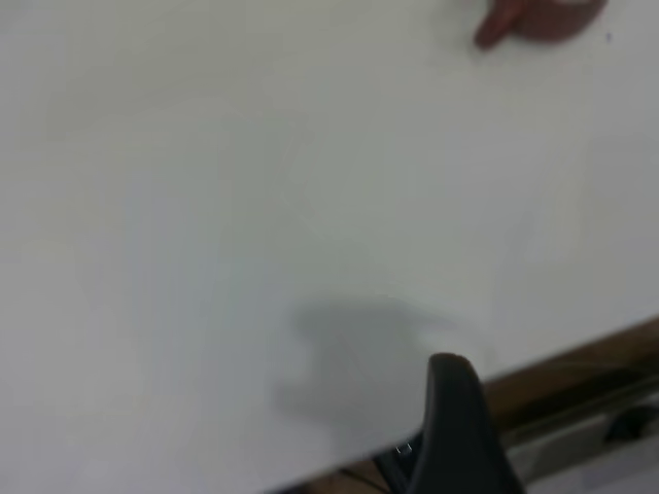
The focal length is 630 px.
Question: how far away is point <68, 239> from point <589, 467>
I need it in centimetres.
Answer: 93.8

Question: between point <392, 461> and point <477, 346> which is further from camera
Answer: point <392, 461>

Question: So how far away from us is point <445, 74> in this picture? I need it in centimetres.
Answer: 57.2

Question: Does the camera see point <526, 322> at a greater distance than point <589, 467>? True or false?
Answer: False.

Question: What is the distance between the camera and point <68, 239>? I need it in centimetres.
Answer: 59.2

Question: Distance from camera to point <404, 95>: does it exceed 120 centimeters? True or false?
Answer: False.

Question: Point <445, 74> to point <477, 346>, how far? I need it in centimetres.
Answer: 24.5

